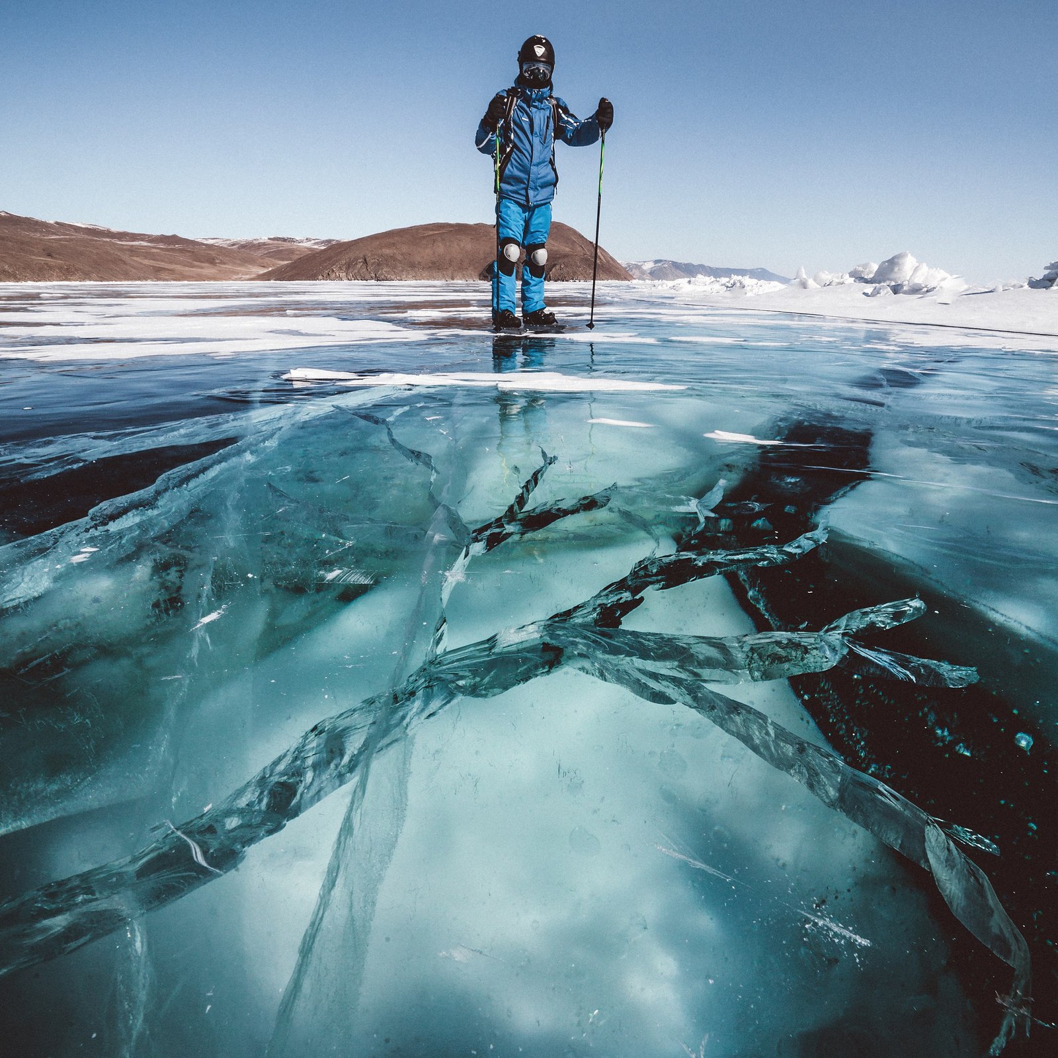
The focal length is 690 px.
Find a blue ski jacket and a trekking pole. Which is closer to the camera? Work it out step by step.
Blue ski jacket: pixel (533, 143), depth ≈ 396.0 cm
Trekking pole: pixel (596, 251), depth ≈ 445.8 cm
Comparison: 396.0 < 445.8
Answer: blue ski jacket
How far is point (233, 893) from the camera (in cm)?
108.9
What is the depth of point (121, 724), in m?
1.200
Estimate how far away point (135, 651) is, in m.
1.279
